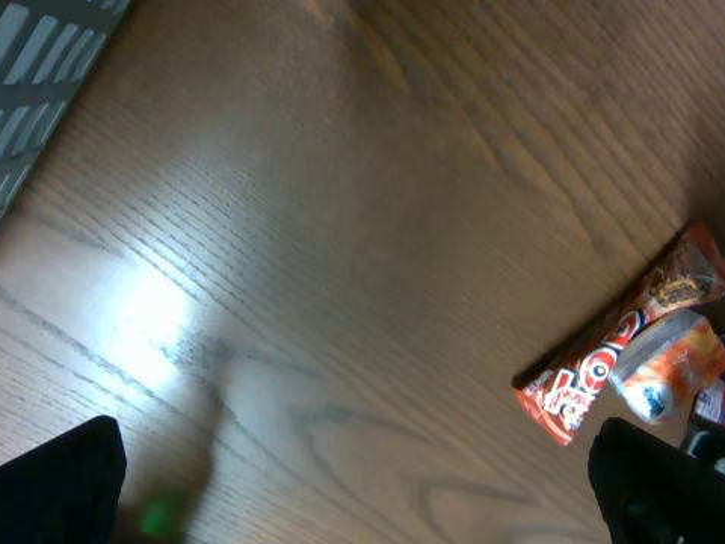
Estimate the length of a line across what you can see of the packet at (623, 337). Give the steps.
Physical size: about 16.8 cm
Opposite edges: (532, 418), (718, 254)
Size in pixels = sqrt((718 - 532)^2 + (418 - 254)^2) = 248 px
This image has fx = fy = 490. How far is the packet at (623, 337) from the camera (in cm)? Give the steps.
Depth = focal length * physical size / size in pixels = 490 * 16.8 / 248 = 33.2 cm
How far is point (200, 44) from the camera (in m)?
0.269
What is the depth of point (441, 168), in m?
0.308
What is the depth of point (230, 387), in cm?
33.4
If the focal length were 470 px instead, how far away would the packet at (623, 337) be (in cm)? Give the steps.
Depth = focal length * physical size / size in pixels = 470 * 16.8 / 248 = 31.8 cm
